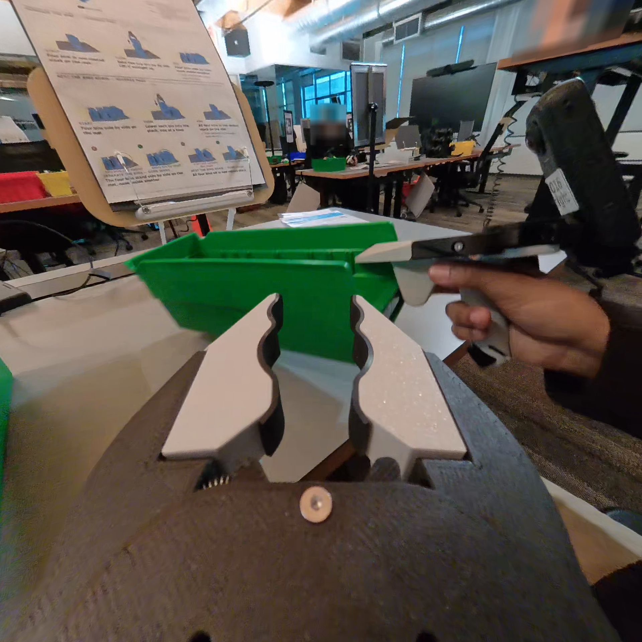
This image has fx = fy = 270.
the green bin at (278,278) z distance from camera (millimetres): 214
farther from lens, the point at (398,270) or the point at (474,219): point at (474,219)
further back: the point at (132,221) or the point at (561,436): point at (561,436)
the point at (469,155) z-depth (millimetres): 3375
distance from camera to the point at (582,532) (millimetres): 241
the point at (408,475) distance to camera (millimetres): 66
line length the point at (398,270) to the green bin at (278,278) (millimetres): 109
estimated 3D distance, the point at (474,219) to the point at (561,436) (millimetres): 3177
